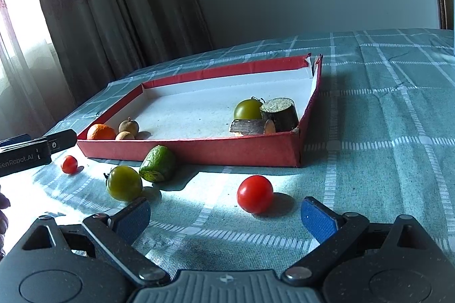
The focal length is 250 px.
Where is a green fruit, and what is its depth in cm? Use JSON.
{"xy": [124, 182], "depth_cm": 21.2}
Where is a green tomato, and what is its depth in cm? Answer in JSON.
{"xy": [248, 109], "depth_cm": 24.7}
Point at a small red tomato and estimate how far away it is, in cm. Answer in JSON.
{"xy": [255, 191], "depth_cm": 16.4}
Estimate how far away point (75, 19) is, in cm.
84.0
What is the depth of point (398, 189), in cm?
14.0
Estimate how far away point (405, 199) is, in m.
0.13
